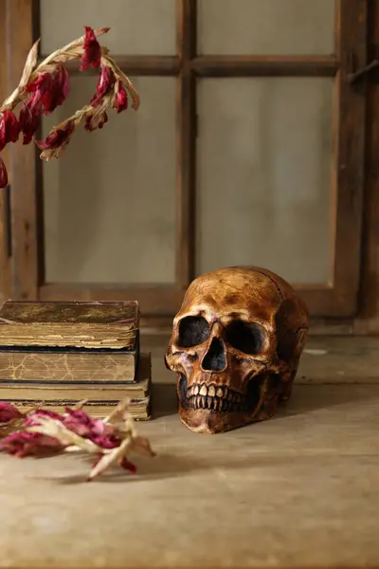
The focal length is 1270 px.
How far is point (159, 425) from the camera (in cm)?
153.2
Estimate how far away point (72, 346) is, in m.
1.50
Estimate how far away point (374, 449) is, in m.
1.46
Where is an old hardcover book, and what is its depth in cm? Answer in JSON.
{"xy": [99, 408], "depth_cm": 151.4}
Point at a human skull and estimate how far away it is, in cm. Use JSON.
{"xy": [235, 348], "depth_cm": 151.5}
